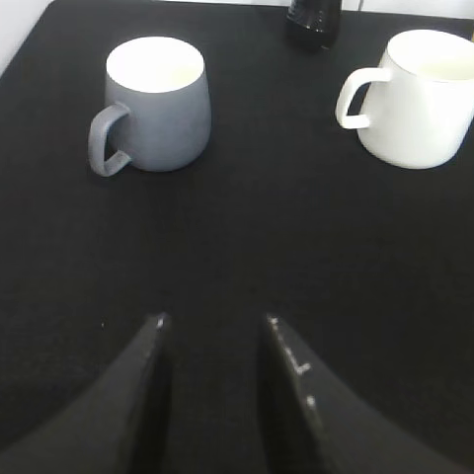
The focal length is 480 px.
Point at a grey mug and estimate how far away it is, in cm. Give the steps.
Pixel: (152, 108)
Endpoints: (149, 37), (149, 171)
Apparent size = 171 - 37 = 134 px
True size ~ 10.3 cm
Depth = focal length * true size / apparent size = 480 * 10.3 / 134 = 36.9 cm
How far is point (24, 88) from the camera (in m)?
0.481
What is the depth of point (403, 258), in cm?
34.8
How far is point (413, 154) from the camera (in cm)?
41.1
